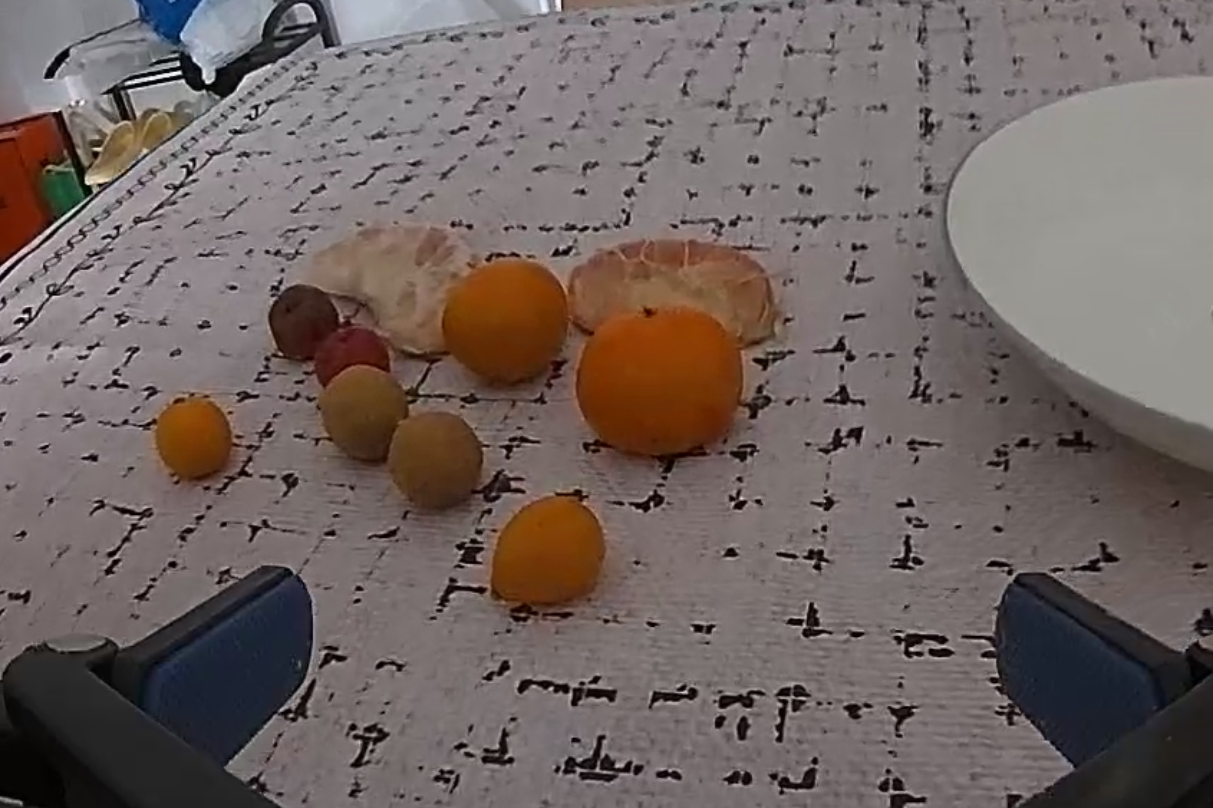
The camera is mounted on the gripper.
Prompt: If the yellowish fruit at pixel <190, 434> were pushed straight toward the smaller orange fruit at pixel <501, 316>, which way would it move from the camera's view, left or right?
Response: Right.

Prompt: If the smaller orange fruit at pixel <501, 316> were nudged slightly to the left in the image, would the gap between it and the yellowish fruit at pixel <190, 434> in the photo shrink?
Response: Yes.

Prompt: Printing this photo line by line beginning at the top, would the smaller orange fruit at pixel <501, 316> start printing earlier than the yellow-green round fruit at pixel <438, 452>?
Response: Yes.

